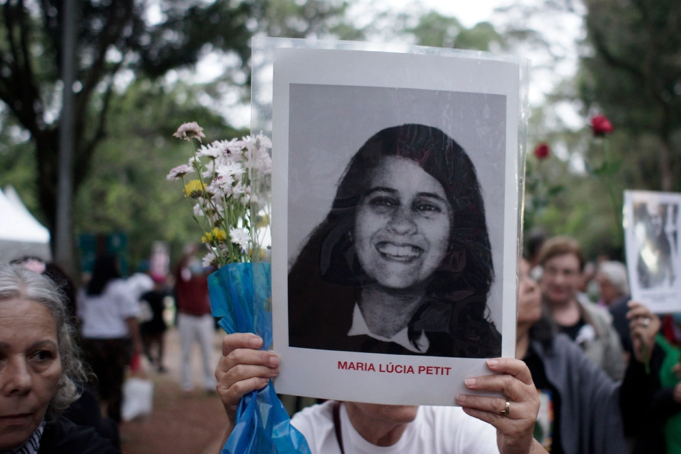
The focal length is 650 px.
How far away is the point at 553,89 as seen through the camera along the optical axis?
90.5 feet

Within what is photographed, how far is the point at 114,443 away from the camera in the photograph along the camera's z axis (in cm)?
287

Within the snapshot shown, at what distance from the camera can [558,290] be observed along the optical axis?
4.48 meters

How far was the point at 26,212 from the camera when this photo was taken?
371 inches

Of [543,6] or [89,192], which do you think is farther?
[89,192]

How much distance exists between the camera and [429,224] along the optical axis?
1520mm

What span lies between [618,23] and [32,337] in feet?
69.2

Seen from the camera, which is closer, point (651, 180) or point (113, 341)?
point (113, 341)

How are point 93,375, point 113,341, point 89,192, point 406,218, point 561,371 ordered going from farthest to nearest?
point 89,192 → point 113,341 → point 561,371 → point 93,375 → point 406,218

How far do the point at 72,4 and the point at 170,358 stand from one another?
9830 millimetres

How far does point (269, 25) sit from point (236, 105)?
6.12ft

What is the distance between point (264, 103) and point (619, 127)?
22592 millimetres

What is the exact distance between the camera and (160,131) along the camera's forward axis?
1058cm

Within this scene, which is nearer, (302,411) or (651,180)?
(302,411)

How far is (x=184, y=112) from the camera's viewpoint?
403 inches

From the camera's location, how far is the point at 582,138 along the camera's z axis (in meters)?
27.5

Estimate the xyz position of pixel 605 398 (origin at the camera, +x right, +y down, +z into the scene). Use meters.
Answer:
(1.23, 0.79, 3.07)

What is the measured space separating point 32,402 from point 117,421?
19.0ft

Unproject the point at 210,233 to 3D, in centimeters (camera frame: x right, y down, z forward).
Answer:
(-34, 2, 169)

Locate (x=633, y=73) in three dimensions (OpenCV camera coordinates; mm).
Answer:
(9076, -4770, 20561)

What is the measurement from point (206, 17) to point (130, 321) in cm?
404

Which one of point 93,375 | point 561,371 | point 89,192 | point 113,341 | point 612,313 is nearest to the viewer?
point 93,375

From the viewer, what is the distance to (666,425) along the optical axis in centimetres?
393
